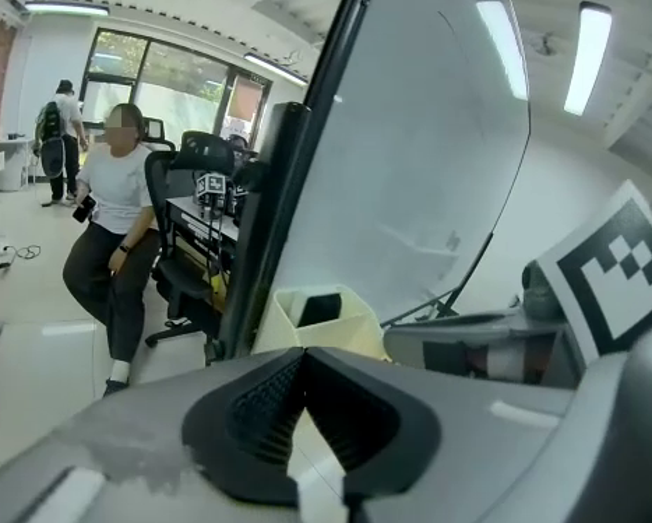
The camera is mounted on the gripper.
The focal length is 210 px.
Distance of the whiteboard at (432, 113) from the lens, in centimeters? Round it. Maybe 23 cm.
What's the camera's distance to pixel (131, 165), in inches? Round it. Depth: 25 in.
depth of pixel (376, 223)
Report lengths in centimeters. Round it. Roughly 28 cm.
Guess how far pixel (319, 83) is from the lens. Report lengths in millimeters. It's about 130 mm away.
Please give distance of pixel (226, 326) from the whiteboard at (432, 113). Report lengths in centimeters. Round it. 38 cm or so.
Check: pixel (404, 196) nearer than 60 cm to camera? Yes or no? Yes
